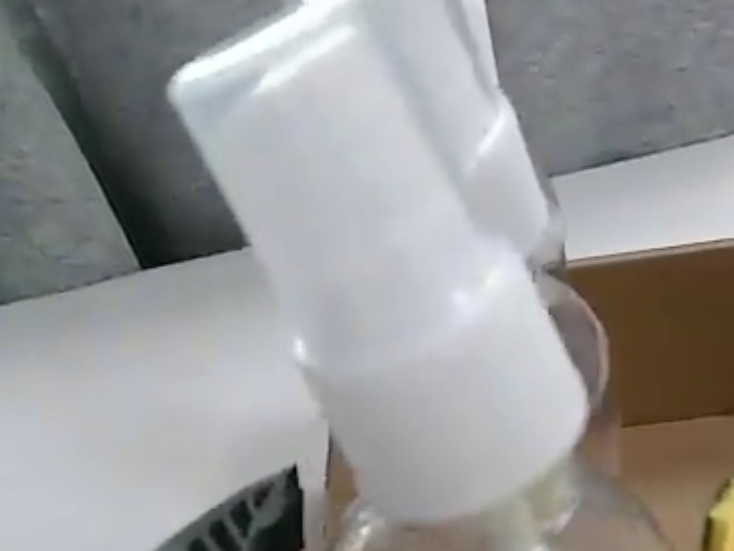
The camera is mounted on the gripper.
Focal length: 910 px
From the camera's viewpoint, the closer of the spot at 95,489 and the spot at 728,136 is the spot at 95,489.
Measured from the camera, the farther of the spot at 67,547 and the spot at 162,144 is the spot at 162,144.
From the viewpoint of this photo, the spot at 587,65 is 402 millimeters away.
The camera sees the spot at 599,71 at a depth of 404 millimeters.
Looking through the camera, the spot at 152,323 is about 371 millimeters away.
